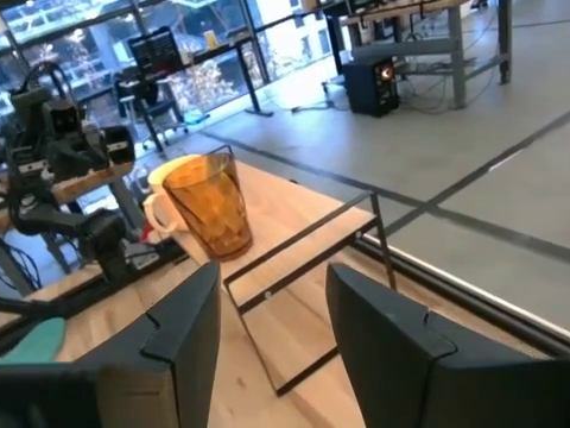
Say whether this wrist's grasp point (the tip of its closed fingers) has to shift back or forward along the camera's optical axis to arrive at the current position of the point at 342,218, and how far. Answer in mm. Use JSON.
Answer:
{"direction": "forward", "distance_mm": 376}

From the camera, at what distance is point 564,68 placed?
136.35 inches

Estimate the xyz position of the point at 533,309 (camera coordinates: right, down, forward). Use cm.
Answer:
(91.2, 35.3, 151.6)

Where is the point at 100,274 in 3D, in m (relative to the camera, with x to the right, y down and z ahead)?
(-0.393, 0.128, 0.789)

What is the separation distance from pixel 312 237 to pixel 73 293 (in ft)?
1.850

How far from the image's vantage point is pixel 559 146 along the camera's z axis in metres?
2.469

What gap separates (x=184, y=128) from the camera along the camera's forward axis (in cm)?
475.9

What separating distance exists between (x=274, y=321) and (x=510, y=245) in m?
1.640

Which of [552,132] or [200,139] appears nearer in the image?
[552,132]

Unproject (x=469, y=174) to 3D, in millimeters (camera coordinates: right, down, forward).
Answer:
(1118, -243, 2474)

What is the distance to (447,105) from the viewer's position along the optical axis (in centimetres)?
354.3

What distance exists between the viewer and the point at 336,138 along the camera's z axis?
3580 millimetres

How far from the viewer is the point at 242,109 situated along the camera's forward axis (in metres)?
5.149

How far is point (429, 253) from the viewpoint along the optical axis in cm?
193.2

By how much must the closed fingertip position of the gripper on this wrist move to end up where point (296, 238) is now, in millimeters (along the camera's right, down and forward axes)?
(11, 7, 303)

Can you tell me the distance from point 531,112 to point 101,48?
3.989 m

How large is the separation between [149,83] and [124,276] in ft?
11.902

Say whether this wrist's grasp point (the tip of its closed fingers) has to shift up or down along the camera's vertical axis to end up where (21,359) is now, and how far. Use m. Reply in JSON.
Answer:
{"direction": "down", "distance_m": 0.229}

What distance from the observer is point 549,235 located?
1837 mm

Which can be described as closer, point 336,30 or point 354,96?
point 354,96

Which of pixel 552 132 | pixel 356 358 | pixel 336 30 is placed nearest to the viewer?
pixel 356 358

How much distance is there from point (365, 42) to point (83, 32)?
2.936 metres

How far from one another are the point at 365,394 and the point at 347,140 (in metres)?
3.499

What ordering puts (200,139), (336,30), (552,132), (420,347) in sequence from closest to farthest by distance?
(420,347) → (552,132) → (336,30) → (200,139)

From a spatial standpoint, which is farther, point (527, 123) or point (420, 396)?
point (527, 123)

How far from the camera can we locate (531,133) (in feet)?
8.840

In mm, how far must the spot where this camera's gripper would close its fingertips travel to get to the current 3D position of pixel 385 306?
35
